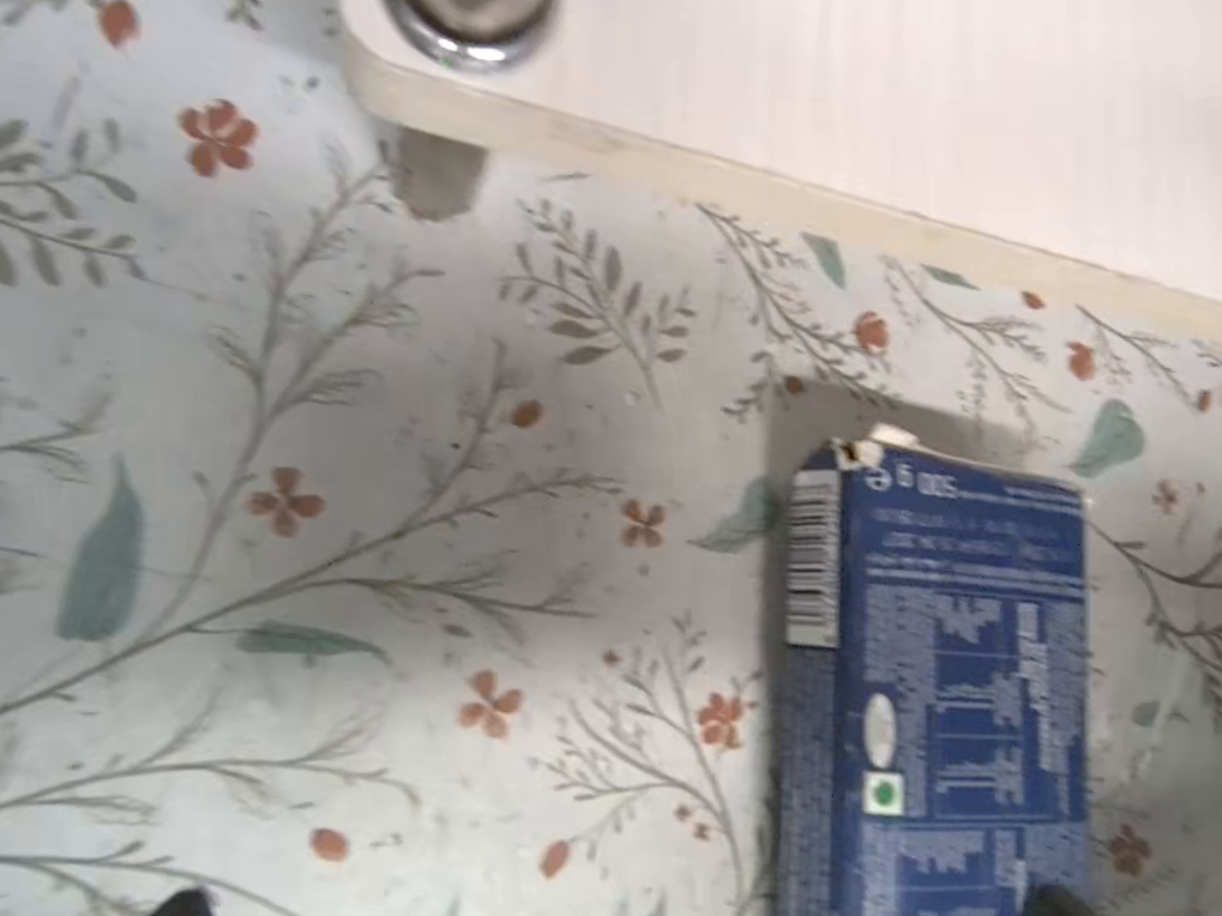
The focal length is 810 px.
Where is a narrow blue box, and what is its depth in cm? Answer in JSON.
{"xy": [938, 549], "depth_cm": 18.8}
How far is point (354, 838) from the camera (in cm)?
17.2
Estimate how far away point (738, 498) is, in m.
0.211
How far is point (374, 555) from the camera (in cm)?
18.1
